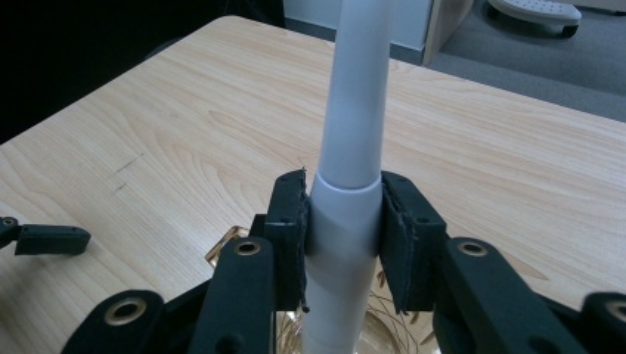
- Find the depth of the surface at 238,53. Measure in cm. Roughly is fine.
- 41 cm
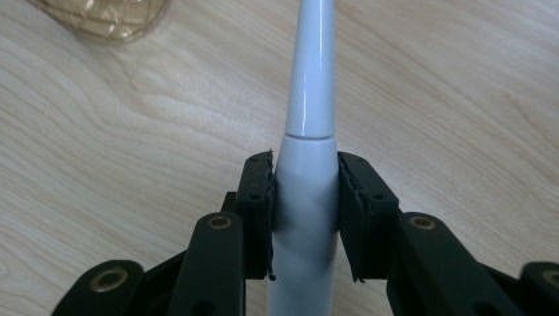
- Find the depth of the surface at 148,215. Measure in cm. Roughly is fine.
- 16 cm
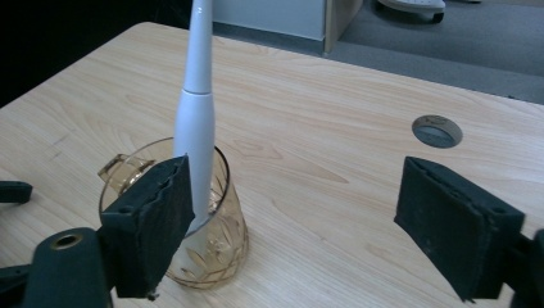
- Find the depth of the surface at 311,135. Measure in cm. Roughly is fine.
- 31 cm
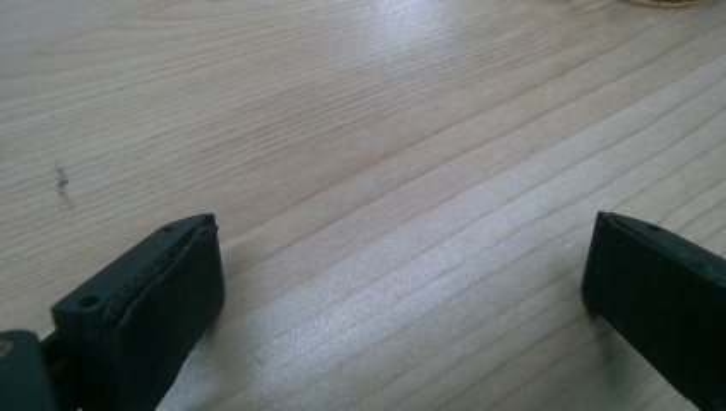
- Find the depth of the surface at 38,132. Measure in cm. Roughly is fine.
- 12 cm
